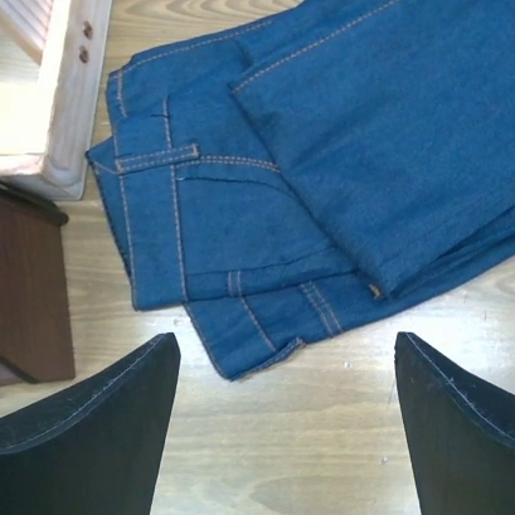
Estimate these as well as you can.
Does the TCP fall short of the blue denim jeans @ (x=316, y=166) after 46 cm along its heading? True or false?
false
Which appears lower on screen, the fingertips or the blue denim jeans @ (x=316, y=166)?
The fingertips are lower in the shot.
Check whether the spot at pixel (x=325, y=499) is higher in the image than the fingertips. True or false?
False.
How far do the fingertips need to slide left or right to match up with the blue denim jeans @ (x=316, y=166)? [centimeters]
Close to 1.6 cm right.
